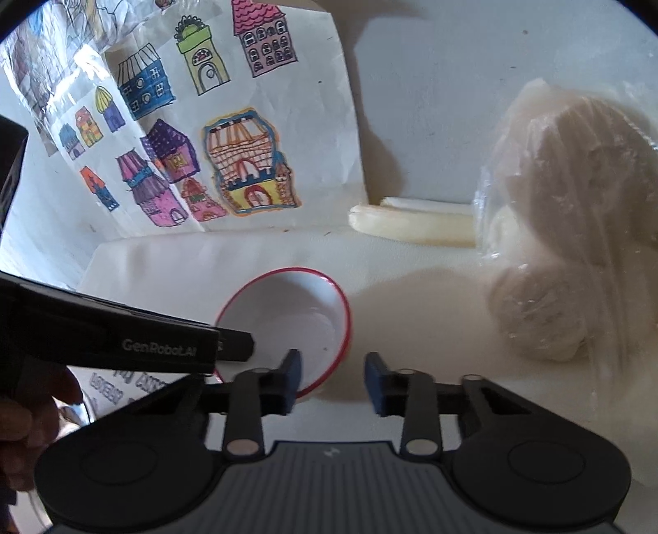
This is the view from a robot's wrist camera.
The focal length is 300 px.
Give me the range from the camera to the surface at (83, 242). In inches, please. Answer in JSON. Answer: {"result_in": 17.3}
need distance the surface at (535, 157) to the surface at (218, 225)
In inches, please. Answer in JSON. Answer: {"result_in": 11.6}
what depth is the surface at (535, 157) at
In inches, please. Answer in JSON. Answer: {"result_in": 3.3}
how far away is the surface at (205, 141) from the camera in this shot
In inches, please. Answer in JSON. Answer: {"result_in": 8.8}
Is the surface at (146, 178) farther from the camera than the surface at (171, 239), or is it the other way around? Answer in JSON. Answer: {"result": "surface at (171, 239)"}
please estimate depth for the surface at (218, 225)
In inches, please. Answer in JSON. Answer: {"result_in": 12.0}
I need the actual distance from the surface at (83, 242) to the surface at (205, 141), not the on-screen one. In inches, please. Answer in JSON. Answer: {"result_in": 17.1}
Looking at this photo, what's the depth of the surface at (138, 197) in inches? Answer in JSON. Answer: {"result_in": 11.9}
